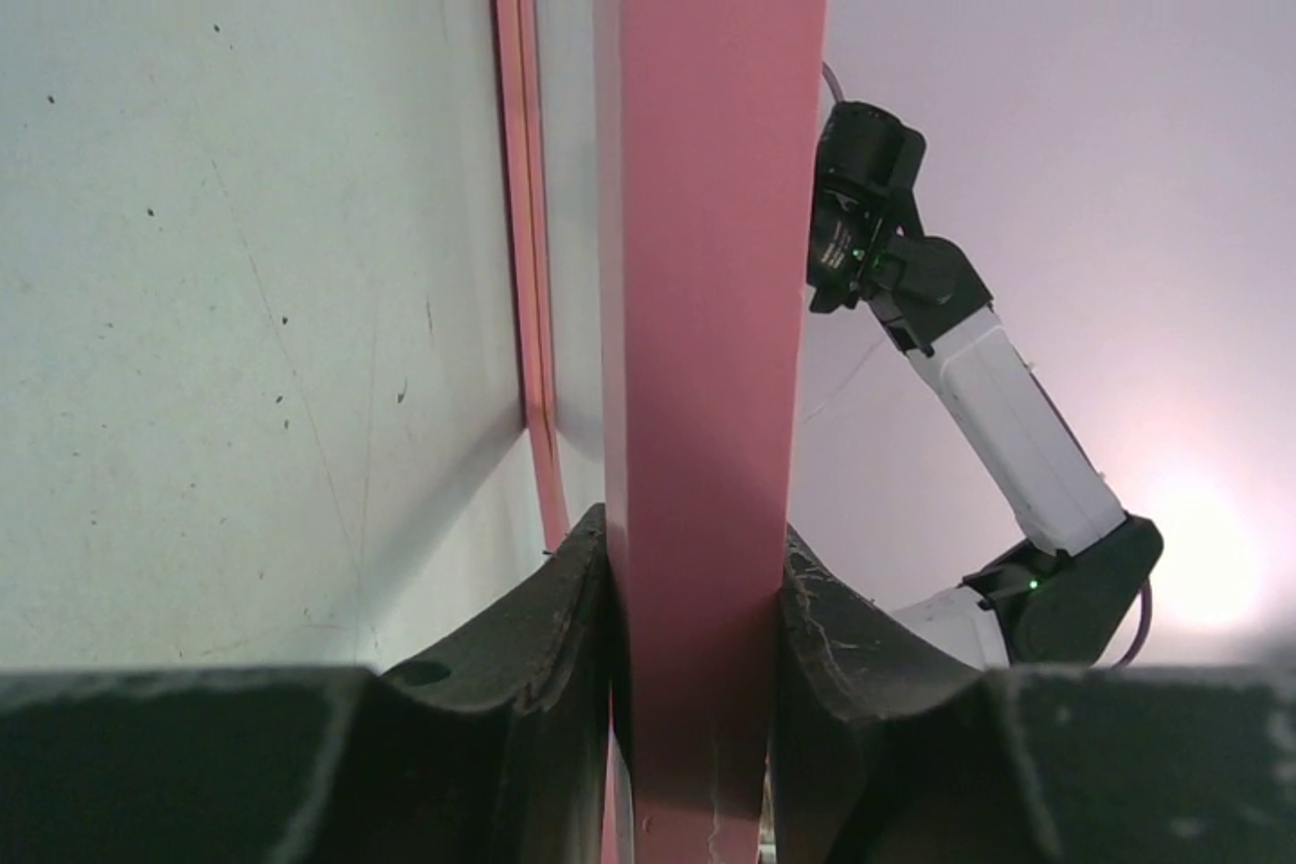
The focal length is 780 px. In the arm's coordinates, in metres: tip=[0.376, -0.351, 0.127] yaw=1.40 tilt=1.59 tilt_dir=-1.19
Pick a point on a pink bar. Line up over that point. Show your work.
Pink bar: at (706, 62)
Going straight down, the gripper lands at: (92, 537)
Offset right in the picture ~ 0.055 m
Offset up in the picture ~ -0.075 m, after correcting for the viewing angle (in raw pixels, the point is above the landing spot)
Picture right, in the arm's axes = (cos(yaw), sin(yaw)) = (cos(1.40), sin(1.40)) = (0.170, 0.985)
Picture up, in the arm's axes = (-sin(yaw), cos(yaw)) = (-0.985, 0.170)
Move = offset right * picture right + offset up * picture up = 0.055 * (0.170, 0.985) + (-0.075) * (-0.985, 0.170) = (0.083, 0.041) m
Target = tip + move = (0.376, -0.351) + (0.083, 0.041) = (0.459, -0.310) m
Length of the move = sqrt(0.083**2 + 0.041**2) = 0.093 m
Already lined up (within 0.02 m)? 0.093 >= 0.02, so no
